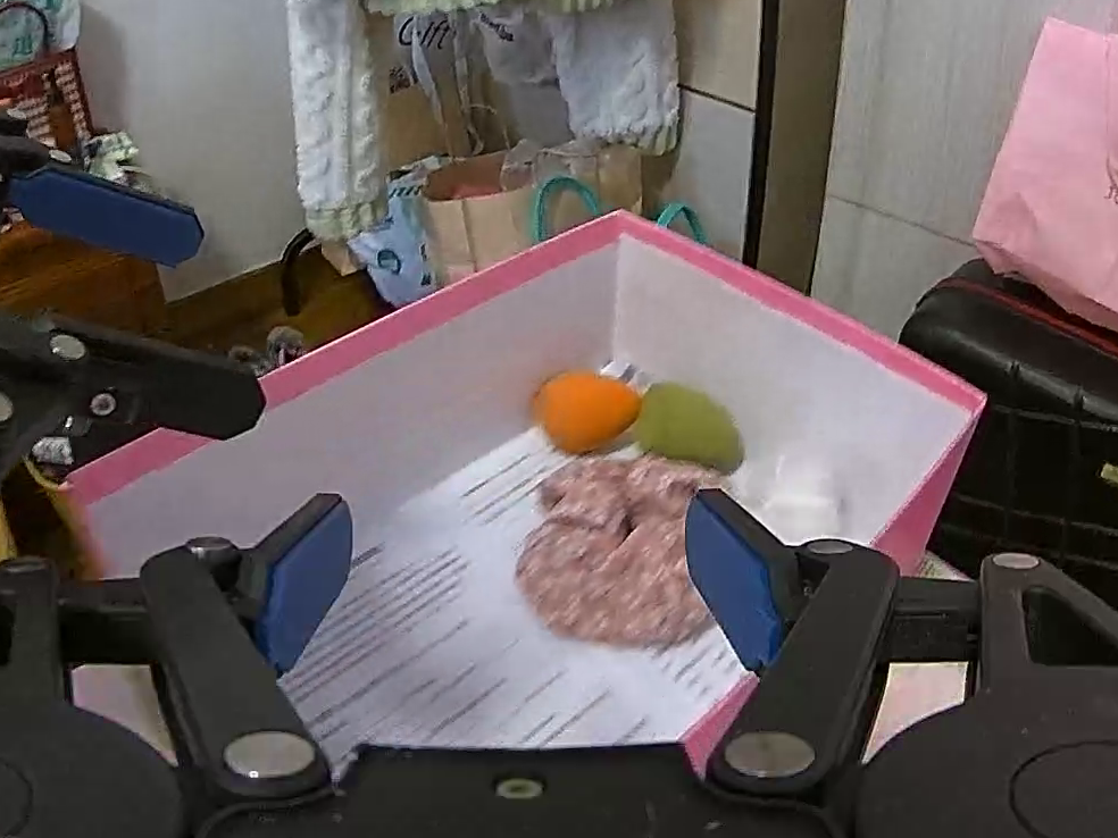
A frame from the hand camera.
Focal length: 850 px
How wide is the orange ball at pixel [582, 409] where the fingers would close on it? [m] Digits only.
0.045
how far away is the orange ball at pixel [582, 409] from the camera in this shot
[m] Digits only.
0.413
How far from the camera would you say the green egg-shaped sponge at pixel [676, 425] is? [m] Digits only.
0.394
